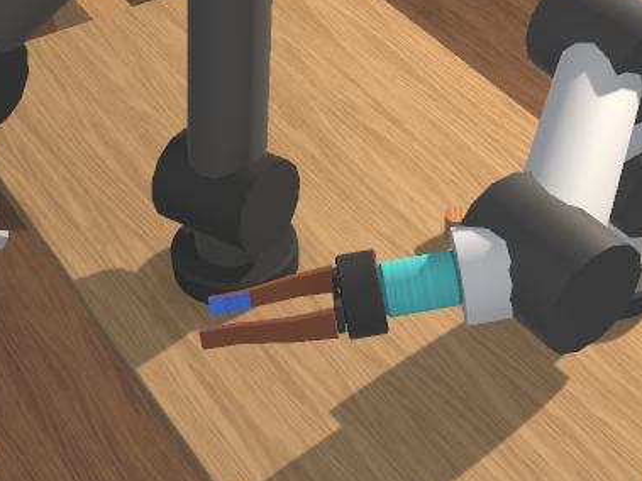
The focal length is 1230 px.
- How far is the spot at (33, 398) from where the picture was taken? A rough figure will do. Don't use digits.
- seven feet
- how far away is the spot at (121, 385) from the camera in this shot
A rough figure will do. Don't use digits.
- seven feet
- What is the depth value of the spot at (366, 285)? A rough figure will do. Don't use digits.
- three feet
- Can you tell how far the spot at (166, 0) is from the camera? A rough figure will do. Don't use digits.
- six feet
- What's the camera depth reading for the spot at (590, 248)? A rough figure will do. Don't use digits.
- three feet
